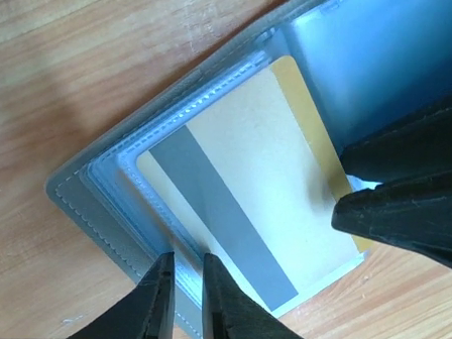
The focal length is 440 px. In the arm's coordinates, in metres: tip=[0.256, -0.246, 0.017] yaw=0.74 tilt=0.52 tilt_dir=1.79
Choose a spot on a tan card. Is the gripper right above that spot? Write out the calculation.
Tan card: pixel (241, 196)
Spot straight below the gripper: (179, 246)
Error right in the image ~ 0.017 m
Error up in the image ~ 0.024 m
Image right, in the arm's axes = (cos(yaw), sin(yaw)) = (cos(0.74), sin(0.74)) = (0.738, 0.674)
Image up, in the arm's axes = (-sin(yaw), cos(yaw)) = (-0.674, 0.738)
Move = error right * image right + error up * image up = 0.017 * (0.738, 0.674) + 0.024 * (-0.674, 0.738) = (-0.004, 0.029) m
Target = tip + move = (0.256, -0.246) + (-0.004, 0.029) = (0.252, -0.217) m
Length of the move = sqrt((-0.004)**2 + 0.029**2) = 0.029 m
Lined up (within 0.02 m)? 0.029 >= 0.02, so no
